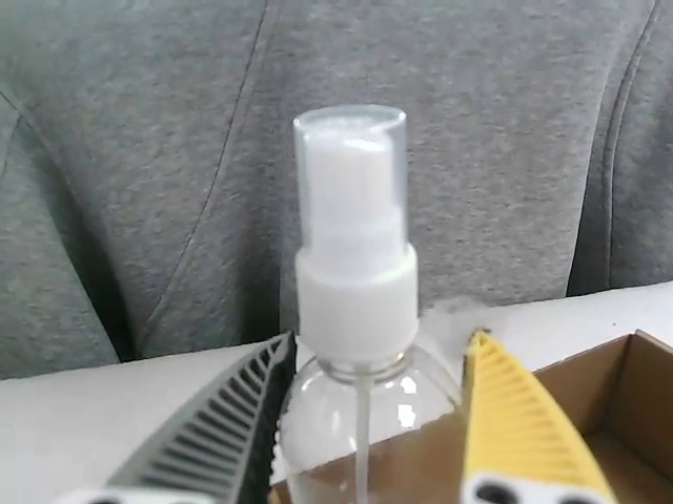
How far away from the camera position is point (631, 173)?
299 millimetres

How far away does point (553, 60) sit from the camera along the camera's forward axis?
23.2 cm

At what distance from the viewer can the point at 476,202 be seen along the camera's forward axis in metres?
0.263

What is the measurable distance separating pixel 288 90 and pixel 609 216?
22.5 centimetres

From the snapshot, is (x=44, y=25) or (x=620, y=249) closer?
(x=44, y=25)

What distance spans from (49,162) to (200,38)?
0.118 meters

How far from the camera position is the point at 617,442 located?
0.645 feet

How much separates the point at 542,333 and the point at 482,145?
108 millimetres

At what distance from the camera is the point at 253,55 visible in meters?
0.224

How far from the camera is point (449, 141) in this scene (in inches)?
9.62

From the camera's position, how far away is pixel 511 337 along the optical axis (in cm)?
26.2

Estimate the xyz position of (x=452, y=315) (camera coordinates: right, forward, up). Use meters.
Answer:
(0.068, 0.281, -0.037)

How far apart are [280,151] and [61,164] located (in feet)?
0.414

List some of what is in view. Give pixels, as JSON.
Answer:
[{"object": "clear bottle", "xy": [359, 416]}]

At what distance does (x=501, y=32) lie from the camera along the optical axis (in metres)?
0.223

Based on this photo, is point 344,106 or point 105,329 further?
point 105,329

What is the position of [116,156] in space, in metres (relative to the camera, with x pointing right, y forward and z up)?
(-0.120, 0.257, 0.052)

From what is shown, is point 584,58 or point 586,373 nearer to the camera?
point 586,373
